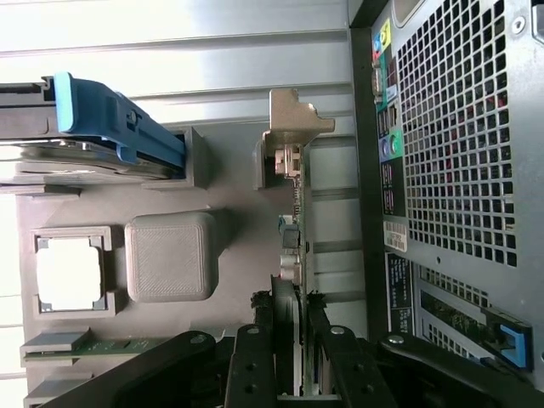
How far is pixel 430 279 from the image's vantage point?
8.63 inches

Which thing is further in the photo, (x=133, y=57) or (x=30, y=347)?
(x=133, y=57)

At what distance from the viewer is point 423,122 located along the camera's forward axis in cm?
17.3

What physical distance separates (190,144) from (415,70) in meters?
0.134

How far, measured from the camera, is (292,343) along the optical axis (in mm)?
129

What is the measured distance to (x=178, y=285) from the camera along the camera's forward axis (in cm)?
10.9

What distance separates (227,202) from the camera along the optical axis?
0.249 meters

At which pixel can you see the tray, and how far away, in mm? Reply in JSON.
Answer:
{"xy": [238, 255], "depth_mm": 250}

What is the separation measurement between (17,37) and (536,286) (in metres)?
0.345

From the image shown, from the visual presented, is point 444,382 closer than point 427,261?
Yes

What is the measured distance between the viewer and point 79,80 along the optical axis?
0.091m

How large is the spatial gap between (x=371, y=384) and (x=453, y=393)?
0.081ft

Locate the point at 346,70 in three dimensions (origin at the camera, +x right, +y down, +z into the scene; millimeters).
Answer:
(57, -104, 251)

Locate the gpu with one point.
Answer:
(293, 217)

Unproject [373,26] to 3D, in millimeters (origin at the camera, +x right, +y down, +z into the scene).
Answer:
(71, -125, 228)

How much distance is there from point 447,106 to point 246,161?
139 millimetres

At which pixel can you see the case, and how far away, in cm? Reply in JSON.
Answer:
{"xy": [442, 127], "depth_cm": 15.5}

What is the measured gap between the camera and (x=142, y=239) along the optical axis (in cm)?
10.8

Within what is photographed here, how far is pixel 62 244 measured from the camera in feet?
0.759

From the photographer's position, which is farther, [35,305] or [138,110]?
[35,305]
